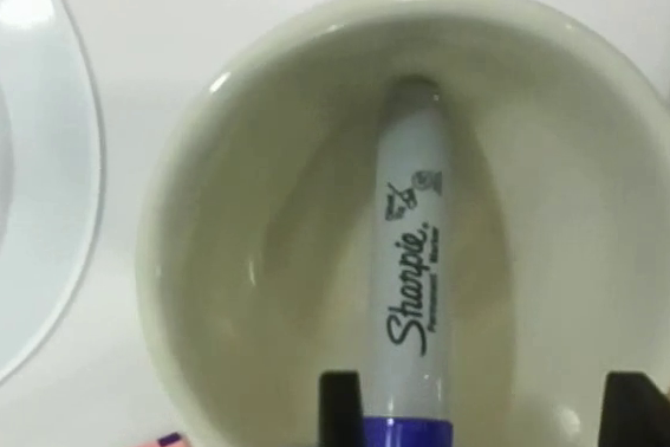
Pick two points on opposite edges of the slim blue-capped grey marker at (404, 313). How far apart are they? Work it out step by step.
Actual span ≈ 1.8 cm
Edges: (371, 313), (444, 313)
Span in pixels = 444 − 371 = 73 px
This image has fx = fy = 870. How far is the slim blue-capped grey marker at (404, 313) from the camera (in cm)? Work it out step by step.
Distance = focal length × actual span / span in pixels = 870 × 1.8 / 73 = 21.5 cm
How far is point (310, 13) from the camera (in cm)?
17.0
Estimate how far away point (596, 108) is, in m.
0.19
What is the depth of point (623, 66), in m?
0.18
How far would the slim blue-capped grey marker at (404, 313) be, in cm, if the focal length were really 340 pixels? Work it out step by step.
Distance = focal length × actual span / span in pixels = 340 × 1.8 / 73 = 8.4 cm
